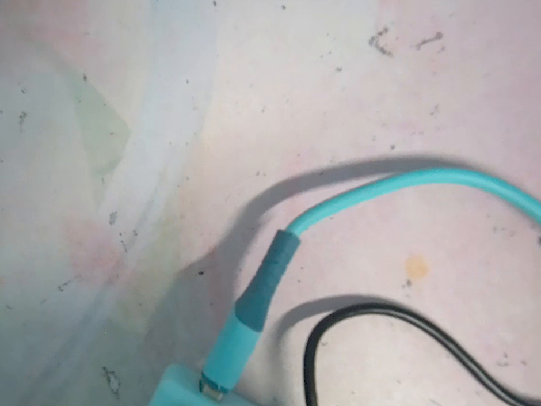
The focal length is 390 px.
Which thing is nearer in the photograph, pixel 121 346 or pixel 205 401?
pixel 205 401

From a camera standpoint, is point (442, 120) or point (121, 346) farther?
point (442, 120)

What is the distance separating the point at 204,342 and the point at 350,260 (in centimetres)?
4.4

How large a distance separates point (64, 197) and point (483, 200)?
0.110 metres

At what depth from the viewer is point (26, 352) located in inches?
3.51

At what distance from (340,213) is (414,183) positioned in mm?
19

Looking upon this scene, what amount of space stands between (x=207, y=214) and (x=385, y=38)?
62mm

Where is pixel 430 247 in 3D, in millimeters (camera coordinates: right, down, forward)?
(40, 12, 112)

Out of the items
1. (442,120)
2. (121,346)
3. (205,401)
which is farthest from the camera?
(442,120)

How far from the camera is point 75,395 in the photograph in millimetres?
90

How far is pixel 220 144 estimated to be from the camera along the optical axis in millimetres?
107

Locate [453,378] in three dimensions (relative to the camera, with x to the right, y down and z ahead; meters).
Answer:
(0.047, 0.044, 0.108)

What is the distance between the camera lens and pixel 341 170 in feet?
0.364

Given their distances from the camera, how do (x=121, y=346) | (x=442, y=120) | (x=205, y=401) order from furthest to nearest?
(x=442, y=120) > (x=121, y=346) > (x=205, y=401)

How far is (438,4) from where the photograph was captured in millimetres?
121

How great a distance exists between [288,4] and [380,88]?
0.031 metres

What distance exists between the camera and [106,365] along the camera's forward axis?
0.092 meters

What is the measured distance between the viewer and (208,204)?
104 millimetres

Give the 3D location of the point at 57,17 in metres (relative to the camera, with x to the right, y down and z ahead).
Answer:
(-0.058, -0.046, 0.105)

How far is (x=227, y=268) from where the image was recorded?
10.2cm

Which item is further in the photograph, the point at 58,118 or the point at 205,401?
the point at 58,118

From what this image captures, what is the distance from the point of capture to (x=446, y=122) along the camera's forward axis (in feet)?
0.384
